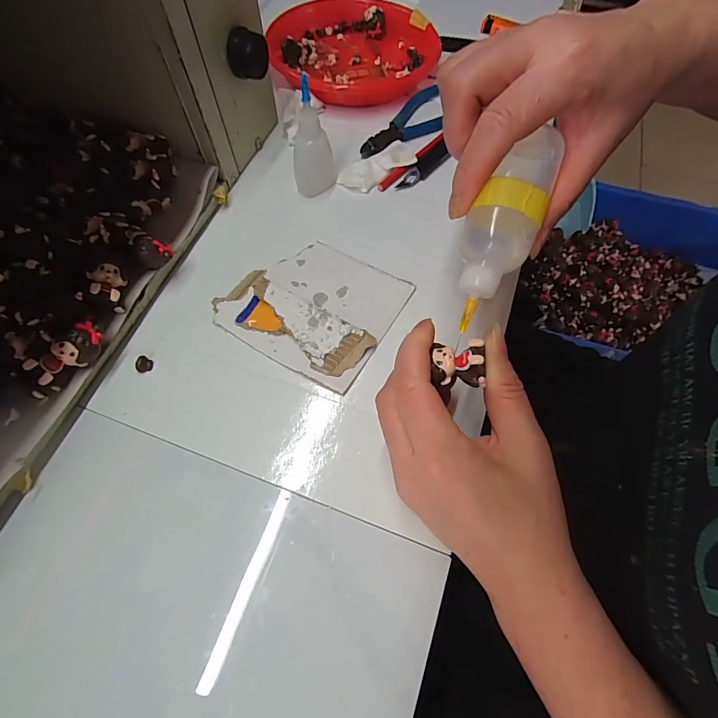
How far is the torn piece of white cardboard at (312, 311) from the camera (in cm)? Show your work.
Edges: (213, 298), (355, 379)
Actual span ≈ 12.2 cm
Span in the image = √((355 − 213)² + (379 − 298)²) = 163 px
Focal length ≈ 390 px
Distance from the camera = focal length × actual span ÷ span in the image = 390 × 12.2 ÷ 163 = 29.2 cm
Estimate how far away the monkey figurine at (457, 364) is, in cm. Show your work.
Edges: (431, 363), (485, 363)
Actual span ≈ 2.8 cm
Span in the image = 485 − 431 = 54 px
Distance from the camera = focal length × actual span ÷ span in the image = 390 × 2.8 ÷ 54 = 20.2 cm
